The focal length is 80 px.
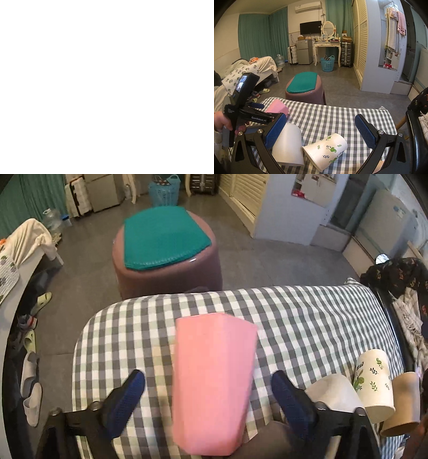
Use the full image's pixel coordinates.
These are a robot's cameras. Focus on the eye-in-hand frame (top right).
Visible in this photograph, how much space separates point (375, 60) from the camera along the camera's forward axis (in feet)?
2.99

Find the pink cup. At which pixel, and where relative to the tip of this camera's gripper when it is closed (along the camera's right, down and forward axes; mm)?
[276,107], offset (-134, 17, 92)

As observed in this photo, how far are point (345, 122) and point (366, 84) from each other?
1.13 m

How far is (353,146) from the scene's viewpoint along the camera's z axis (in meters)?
0.17

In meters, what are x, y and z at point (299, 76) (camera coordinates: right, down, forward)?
(-0.170, -0.109, 0.645)

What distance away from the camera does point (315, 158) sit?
105 millimetres

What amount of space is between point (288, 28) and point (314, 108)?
3254 mm

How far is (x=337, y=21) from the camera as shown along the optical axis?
1793 mm

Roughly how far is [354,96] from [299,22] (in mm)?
2848

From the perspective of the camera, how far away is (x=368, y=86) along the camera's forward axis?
1153 millimetres

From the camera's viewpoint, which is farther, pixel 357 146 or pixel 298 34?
pixel 298 34

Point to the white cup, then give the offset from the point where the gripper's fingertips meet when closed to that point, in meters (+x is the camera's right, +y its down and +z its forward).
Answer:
[288, 144], offset (-0.064, 0.071, -0.001)

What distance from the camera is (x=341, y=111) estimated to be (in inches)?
10.79

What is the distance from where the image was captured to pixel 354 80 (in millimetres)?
1547

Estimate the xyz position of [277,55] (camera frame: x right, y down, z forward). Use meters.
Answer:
(-1.452, -1.140, 2.325)

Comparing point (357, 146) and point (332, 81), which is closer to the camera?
point (357, 146)

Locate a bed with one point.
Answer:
(247, 66)

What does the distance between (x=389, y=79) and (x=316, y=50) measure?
2.05 metres

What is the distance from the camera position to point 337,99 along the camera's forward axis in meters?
1.11

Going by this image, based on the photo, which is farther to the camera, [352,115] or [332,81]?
[332,81]
